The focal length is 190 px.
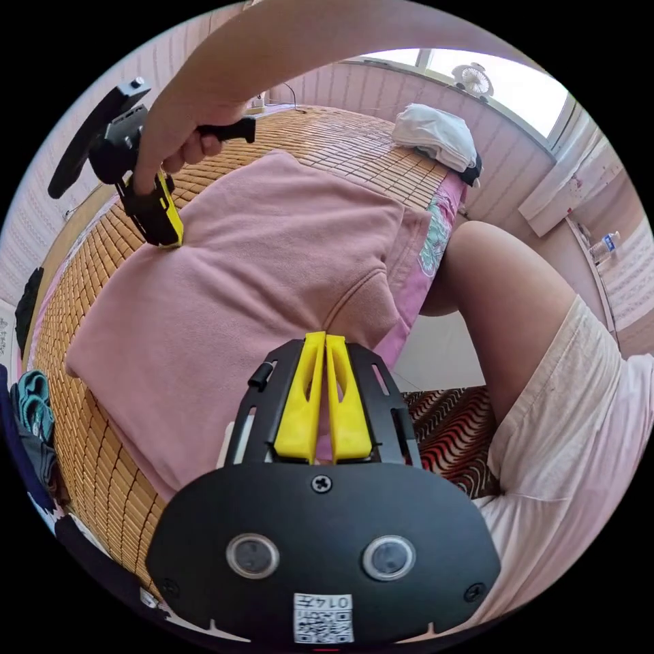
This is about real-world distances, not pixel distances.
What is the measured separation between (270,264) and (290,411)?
0.511 feet

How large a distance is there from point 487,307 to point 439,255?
0.14 metres

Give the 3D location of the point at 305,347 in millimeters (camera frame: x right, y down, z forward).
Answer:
(-14, 8, 110)

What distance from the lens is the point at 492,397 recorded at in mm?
242

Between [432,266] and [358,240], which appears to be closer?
[358,240]

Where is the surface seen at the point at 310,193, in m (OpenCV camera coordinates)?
(-0.027, -0.194, 0.223)

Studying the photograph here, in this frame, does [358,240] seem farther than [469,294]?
No

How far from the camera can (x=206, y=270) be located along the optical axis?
167 millimetres

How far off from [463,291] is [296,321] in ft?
1.02

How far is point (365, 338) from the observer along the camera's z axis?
0.19m

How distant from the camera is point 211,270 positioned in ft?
0.55

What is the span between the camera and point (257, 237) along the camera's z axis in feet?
0.61

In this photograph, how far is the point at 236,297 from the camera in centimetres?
17.0

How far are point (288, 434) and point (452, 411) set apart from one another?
17.29 inches

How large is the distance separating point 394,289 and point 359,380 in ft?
0.57

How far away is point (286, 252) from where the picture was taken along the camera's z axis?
188mm

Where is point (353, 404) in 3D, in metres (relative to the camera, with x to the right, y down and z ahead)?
(0.010, 0.030, 0.078)

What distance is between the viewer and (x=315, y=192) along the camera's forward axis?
8.86 inches

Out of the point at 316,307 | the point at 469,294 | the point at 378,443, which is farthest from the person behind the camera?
the point at 469,294

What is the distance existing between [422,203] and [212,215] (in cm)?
39.0

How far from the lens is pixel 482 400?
0.990 ft

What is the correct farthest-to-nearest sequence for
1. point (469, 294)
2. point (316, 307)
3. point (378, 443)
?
point (469, 294)
point (316, 307)
point (378, 443)

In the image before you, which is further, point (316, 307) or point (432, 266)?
point (432, 266)
